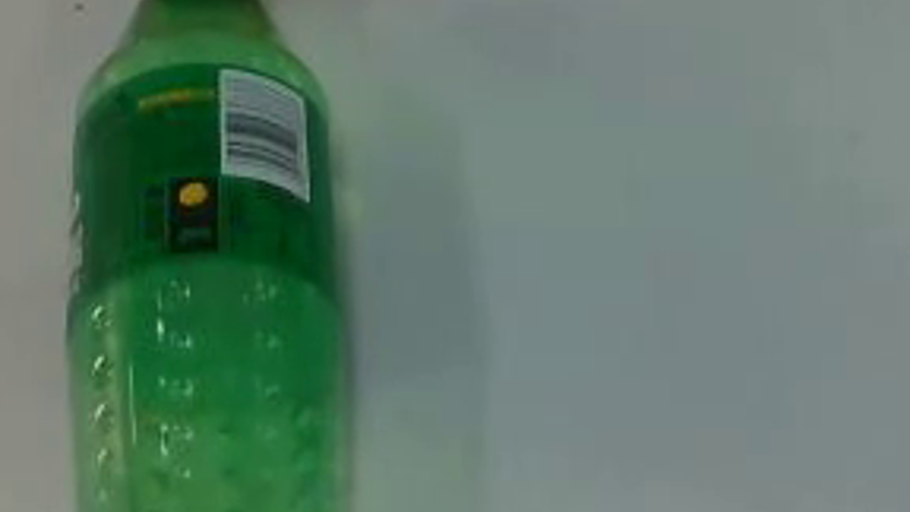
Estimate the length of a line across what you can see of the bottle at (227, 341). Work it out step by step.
Physical size ≈ 6.0 cm
Edge pixels: (67, 341), (342, 341)
Size in the image = 342 - 67 = 275 px
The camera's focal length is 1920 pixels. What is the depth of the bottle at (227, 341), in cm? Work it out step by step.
Distance = focal length × physical size / size in the image = 1920 × 6.0 / 275 = 41.9 cm
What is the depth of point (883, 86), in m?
0.532
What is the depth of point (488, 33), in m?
0.549
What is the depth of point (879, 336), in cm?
47.8
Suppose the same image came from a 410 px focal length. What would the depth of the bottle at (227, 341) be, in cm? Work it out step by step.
Distance = focal length × physical size / size in the image = 410 × 6.0 / 275 = 8.9 cm
